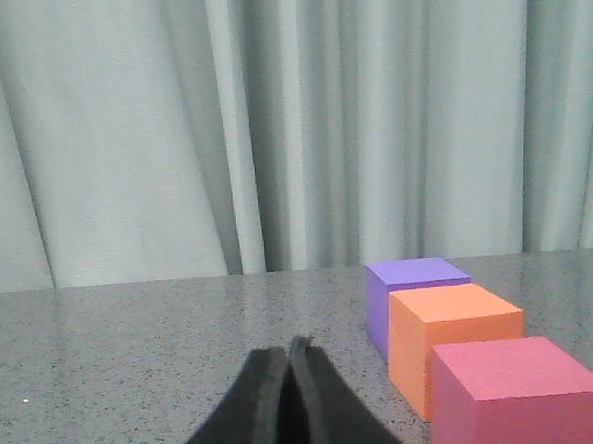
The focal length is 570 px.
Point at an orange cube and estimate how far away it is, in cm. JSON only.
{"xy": [429, 316], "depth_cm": 32.2}
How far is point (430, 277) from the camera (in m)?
0.404
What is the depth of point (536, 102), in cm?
65.2
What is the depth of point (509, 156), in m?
0.653
